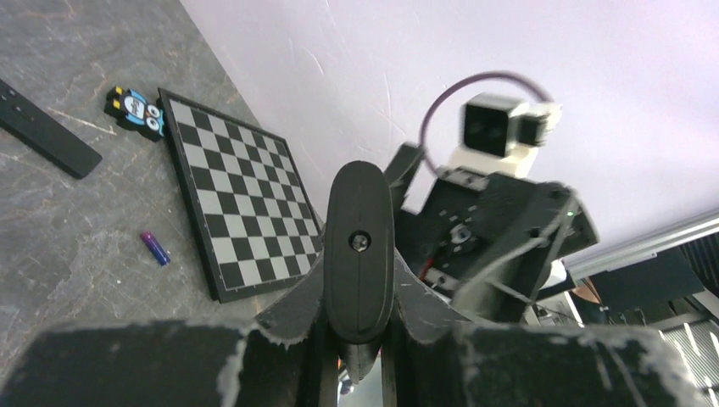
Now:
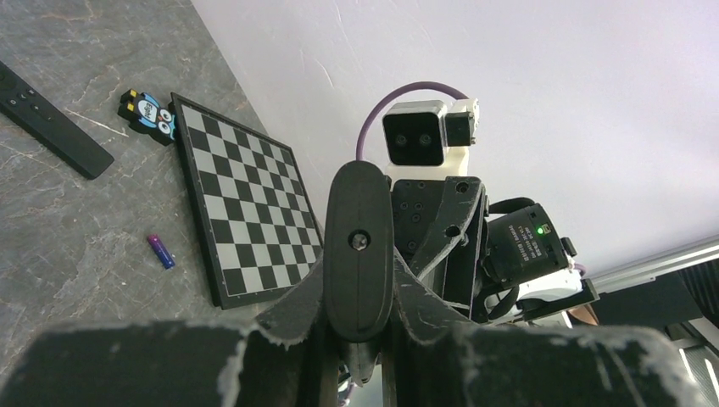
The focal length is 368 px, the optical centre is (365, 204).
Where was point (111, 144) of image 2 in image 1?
[99, 143]
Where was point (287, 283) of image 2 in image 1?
[286, 275]
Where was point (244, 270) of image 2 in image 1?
[241, 263]
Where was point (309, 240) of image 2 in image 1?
[306, 231]
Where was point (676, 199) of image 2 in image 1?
[675, 174]
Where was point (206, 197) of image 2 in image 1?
[199, 192]
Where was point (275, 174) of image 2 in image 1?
[270, 166]
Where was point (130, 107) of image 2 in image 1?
[117, 104]
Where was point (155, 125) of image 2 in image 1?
[143, 121]
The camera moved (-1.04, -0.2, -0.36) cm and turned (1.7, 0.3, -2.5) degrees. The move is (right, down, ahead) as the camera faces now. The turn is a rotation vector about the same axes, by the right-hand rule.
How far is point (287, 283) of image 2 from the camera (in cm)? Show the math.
In image 1: (286, 275)
Lens distortion: small
Corrected for the turn = (286, 275) rotated by (-1.7, -0.3, 2.5) degrees = (280, 283)
Shift in x = 280 - 287 = -7 px, too small to triangulate
Depth by eye ≈ 58.3 cm
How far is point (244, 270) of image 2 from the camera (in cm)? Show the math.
In image 1: (241, 263)
Lens distortion: small
Corrected for the turn = (241, 263) rotated by (-1.7, -0.3, 2.5) degrees = (236, 269)
Shift in x = 236 - 244 = -8 px, too small to triangulate
Depth by eye ≈ 50.6 cm
